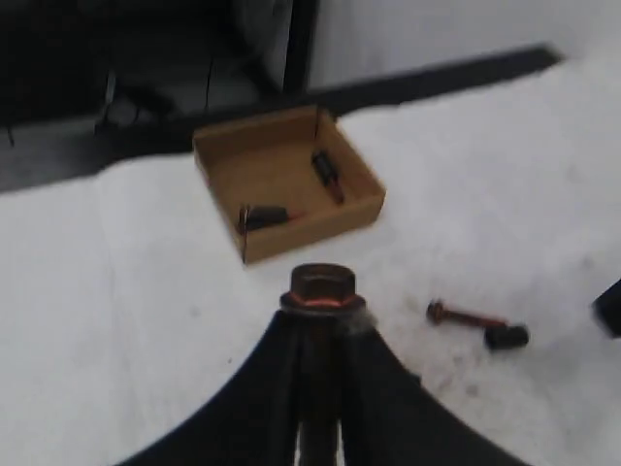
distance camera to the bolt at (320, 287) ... 0.110 m.
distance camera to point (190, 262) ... 0.447 m.
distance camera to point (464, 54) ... 1.003 m.
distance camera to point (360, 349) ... 0.095 m.
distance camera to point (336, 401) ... 0.110 m.
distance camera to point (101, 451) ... 0.329 m.
